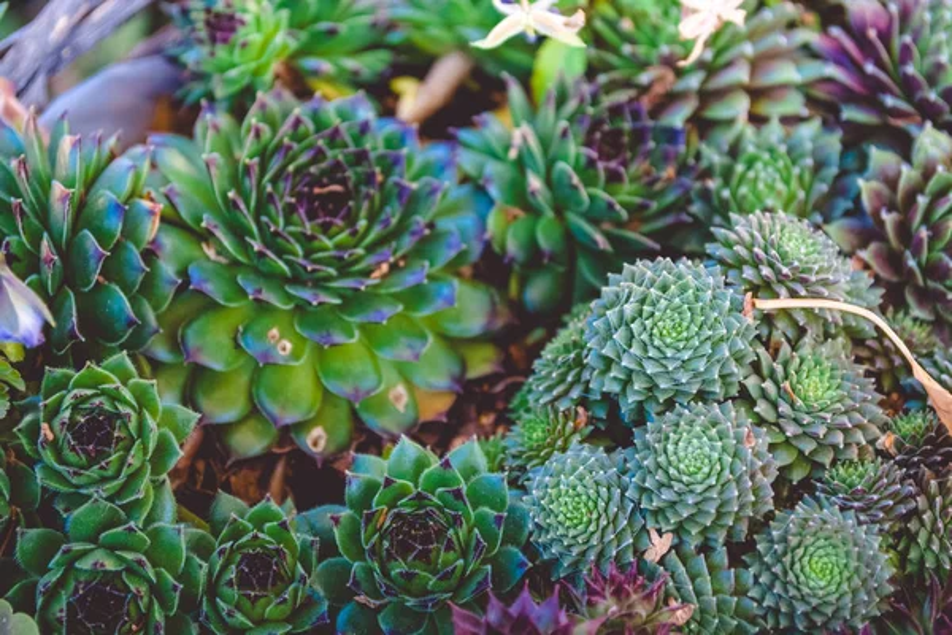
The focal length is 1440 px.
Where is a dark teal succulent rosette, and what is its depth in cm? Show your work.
Location: (319, 275)
Endpoints: (249, 113), (389, 434)
Span in the image = √((389 − 249)² + (434 − 113)²) = 350 px
Physical span ≈ 9.5 cm
Depth = focal length × physical span ÷ span in the image = 1440 × 9.5 ÷ 350 = 39.1 cm
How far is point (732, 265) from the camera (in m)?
0.368
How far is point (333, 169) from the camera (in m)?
0.400
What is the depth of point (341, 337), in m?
0.383
